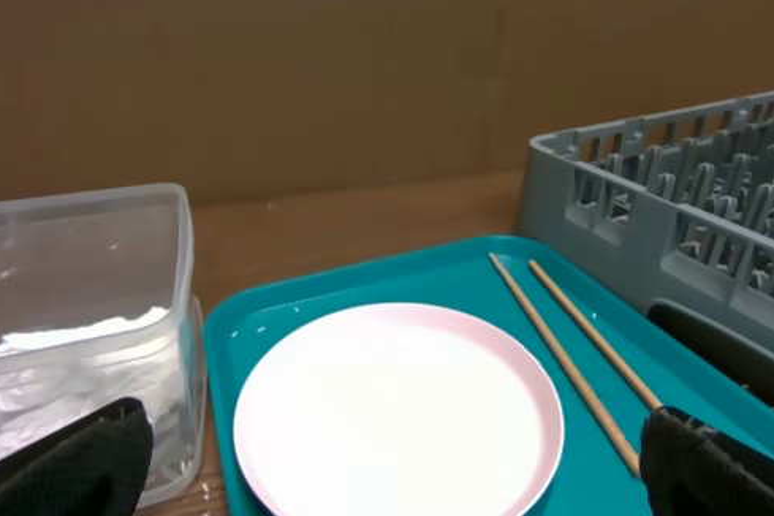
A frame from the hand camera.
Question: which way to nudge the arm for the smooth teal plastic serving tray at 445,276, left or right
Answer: Right, as far as I can tell.

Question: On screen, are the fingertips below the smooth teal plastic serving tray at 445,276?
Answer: Yes.

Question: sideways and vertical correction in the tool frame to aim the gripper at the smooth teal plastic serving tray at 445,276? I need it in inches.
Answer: Go 1.6 inches right and 5.9 inches down.

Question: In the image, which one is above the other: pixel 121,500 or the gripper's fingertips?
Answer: The gripper's fingertips appear above pixel 121,500 in the image.

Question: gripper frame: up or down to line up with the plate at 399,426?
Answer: It's down in the gripper's frame.

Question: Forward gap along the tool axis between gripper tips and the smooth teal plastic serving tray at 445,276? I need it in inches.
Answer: 12.7 inches forward.

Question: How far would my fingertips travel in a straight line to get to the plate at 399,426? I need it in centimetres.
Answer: I estimate 22.0 centimetres.

